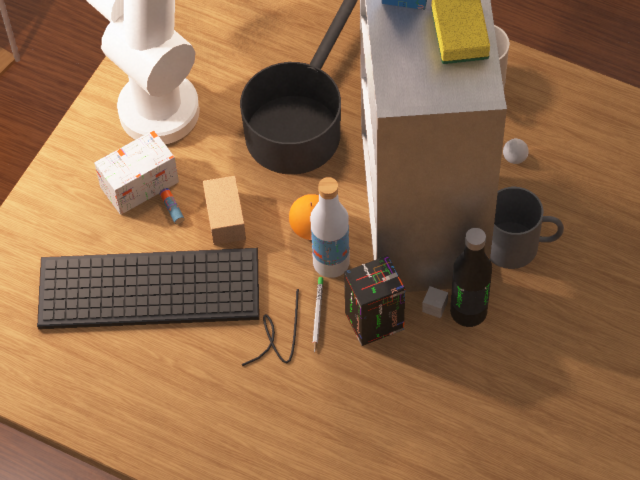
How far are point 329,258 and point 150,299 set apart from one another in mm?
298

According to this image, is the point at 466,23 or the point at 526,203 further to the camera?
the point at 526,203

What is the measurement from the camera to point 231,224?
289.9cm

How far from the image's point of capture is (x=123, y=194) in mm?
2933

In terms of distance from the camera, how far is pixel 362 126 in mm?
3013

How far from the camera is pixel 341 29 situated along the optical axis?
3.04 meters

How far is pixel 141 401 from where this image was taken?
109.98 inches

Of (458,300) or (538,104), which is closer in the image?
(458,300)

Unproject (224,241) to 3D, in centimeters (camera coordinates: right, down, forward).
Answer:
(-15.8, 0.2, 293.5)

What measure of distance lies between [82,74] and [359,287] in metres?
1.57

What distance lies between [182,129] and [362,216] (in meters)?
0.35

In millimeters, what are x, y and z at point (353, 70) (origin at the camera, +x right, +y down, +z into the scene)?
(59, -298, 3118)

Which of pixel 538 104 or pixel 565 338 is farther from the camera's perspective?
pixel 538 104

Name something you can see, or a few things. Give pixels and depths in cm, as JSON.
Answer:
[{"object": "keyboard", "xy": [148, 288], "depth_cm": 288.3}, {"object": "bottle", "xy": [471, 281], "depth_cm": 272.6}]

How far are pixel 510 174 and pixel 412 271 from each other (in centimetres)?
29.1

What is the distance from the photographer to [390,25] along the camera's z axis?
8.339 ft

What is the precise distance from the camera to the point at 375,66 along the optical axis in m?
2.50

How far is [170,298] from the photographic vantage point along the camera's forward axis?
2869 millimetres
